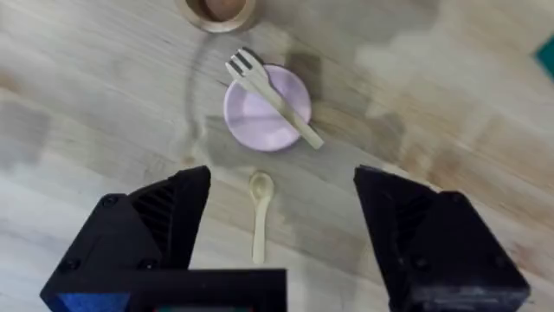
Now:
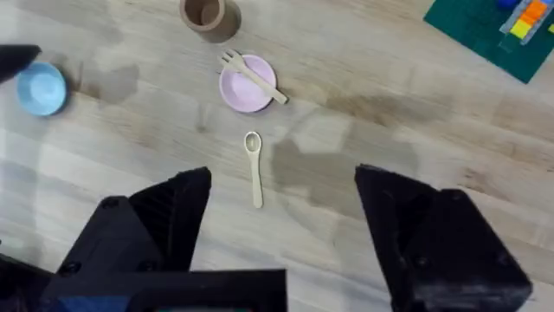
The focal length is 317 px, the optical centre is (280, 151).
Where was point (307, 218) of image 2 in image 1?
[318, 279]
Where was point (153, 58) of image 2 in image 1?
[116, 43]
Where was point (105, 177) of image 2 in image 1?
[37, 208]
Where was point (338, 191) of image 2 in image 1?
[362, 253]
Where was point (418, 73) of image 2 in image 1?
[499, 126]
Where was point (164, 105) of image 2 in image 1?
[133, 119]
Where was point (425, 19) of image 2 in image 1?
[537, 55]
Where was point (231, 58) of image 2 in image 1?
[248, 69]
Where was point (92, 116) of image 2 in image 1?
[9, 120]
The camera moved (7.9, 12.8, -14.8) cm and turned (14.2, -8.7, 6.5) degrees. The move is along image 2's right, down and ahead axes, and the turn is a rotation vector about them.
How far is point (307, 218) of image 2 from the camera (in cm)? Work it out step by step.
Match in image 1: (318, 279)
Lens distortion: small
Corrected for the turn = (318, 279) rotated by (-14.2, 8.7, -6.5) degrees = (400, 381)
Disparity in y = 381 - 218 = 163 px
Pixels from centre = 381 - 151 = 230 px
Depth = (focal length × move down - pixels from centre × move ahead) / disparity = (317 × 12.8 - 230 × (-14.8)) / 163 = (4057.6 - (-3404)) / 163 = 7461.6 / 163 = 45.8 cm
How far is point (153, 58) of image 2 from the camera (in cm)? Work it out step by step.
Match in image 1: (116, 43)
Lens distortion: small
Corrected for the turn = (116, 43) rotated by (-14.2, 8.7, -6.5) degrees = (173, 144)
Disparity in y = 144 - 58 = 86 px
Pixels from centre = 144 - 151 = -7 px
Depth = (focal length × move down - pixels from centre × move ahead) / disparity = (317 × 12.8 - (-7) × (-14.8)) / 86 = (4057.6 - 103.6) / 86 = 3954 / 86 = 46.0 cm
